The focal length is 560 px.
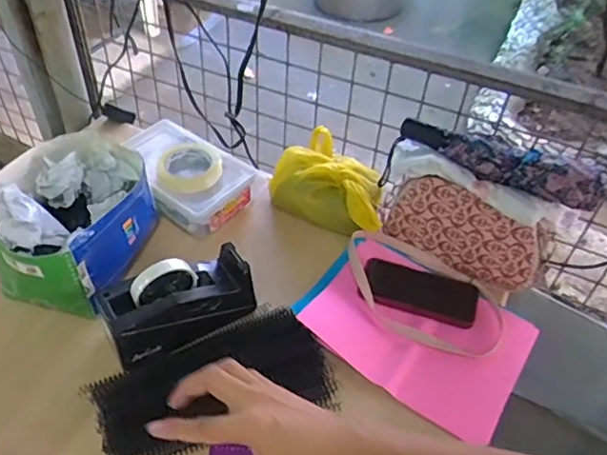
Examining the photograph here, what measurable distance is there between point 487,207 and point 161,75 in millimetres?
652

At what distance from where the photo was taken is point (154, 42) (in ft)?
3.37

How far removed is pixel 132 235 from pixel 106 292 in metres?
0.14

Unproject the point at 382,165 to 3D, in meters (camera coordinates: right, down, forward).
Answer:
(0.136, -0.108, 0.979)

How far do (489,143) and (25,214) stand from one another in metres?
0.67

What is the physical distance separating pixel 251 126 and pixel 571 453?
90.9 cm

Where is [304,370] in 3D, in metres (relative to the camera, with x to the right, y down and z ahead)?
(0.001, 0.188, 0.737)

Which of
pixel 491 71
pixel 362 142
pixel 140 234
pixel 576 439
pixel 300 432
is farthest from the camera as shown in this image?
pixel 576 439

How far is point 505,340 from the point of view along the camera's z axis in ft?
2.71

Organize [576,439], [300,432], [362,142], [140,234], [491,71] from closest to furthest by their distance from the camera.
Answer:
[300,432]
[491,71]
[140,234]
[362,142]
[576,439]

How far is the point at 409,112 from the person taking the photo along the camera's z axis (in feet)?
2.92

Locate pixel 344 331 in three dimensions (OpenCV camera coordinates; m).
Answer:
(0.058, 0.150, 0.809)

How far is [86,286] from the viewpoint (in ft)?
2.45

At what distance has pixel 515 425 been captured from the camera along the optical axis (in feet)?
3.84

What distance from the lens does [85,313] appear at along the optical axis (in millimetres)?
788

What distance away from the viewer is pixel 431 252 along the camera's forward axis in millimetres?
912

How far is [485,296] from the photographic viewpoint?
87.9 cm

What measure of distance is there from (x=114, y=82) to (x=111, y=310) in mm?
614

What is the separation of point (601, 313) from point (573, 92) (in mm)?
2086

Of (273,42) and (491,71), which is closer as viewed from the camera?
(491,71)

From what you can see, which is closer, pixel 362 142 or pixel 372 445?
pixel 372 445

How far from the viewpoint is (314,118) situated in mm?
972

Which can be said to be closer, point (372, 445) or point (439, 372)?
point (372, 445)
